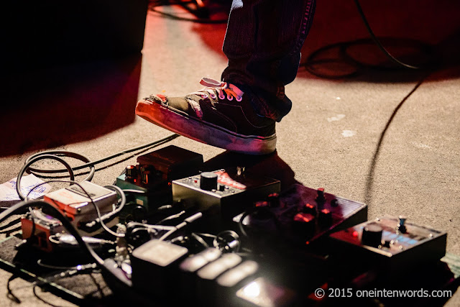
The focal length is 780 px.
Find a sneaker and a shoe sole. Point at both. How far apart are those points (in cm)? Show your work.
Sneaker: pixel (213, 118), depth ≈ 157.5 cm
Shoe sole: pixel (203, 130), depth ≈ 157.3 cm
Gap across the image ≈ 3.2 cm
Depth gap = 157.5 - 157.3 = 0.2 cm
Total distance = √(gap across the image² + depth gap²) = √(3.2² + 0.2²) = 3.2 cm
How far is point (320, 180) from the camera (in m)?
1.502
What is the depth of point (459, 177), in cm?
149.7
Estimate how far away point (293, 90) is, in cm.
203.0
